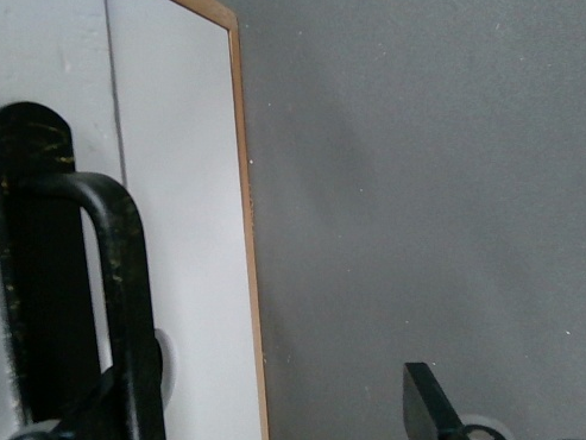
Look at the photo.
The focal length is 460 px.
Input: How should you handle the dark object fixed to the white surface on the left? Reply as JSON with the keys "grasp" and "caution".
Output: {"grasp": "close the fingers around the raised bar", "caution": "pull steadily and avoid scraping the white surface"}
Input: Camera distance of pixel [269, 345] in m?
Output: 0.300 m
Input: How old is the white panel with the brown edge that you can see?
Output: Can't tell from the photo
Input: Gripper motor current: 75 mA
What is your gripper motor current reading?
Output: 75 mA
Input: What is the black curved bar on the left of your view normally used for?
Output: Gripping to pull or push something
